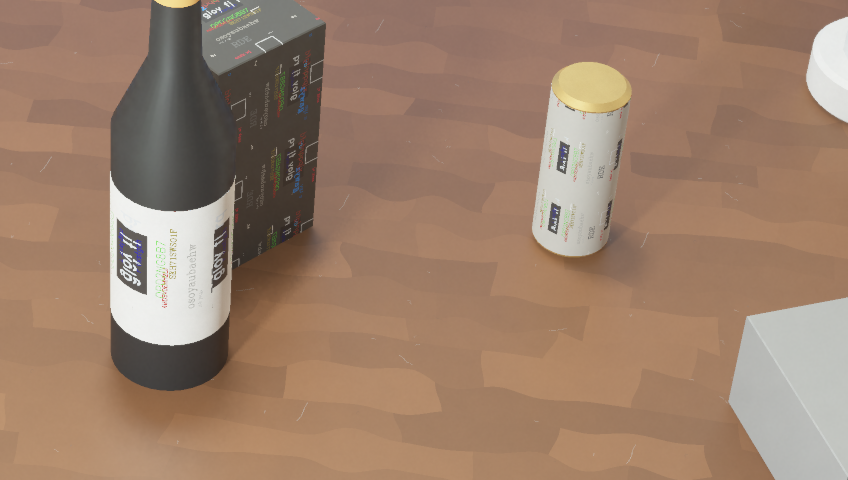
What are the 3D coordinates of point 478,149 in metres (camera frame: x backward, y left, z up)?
(-1.888, -0.039, 0.065)

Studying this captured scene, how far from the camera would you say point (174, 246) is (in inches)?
62.93

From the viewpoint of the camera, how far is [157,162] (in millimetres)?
1557

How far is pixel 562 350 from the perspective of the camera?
1735 mm

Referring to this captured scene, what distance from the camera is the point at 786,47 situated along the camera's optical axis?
2.01 m

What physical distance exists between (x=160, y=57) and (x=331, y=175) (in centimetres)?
33.5

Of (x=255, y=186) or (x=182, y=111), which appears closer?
(x=182, y=111)

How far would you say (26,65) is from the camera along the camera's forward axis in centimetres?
192.1

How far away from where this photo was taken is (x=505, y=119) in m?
1.92

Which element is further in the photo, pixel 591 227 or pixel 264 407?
pixel 591 227

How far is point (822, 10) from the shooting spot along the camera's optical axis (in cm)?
205.1

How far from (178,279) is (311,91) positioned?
18.0cm

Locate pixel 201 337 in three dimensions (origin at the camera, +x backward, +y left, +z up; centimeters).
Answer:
(-165.7, 14.0, -6.1)

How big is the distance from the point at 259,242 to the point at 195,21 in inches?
11.09

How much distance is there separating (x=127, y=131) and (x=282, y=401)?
0.22 meters

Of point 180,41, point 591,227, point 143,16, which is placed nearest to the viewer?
point 180,41

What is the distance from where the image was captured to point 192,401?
5.488 feet

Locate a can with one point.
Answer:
(581, 159)
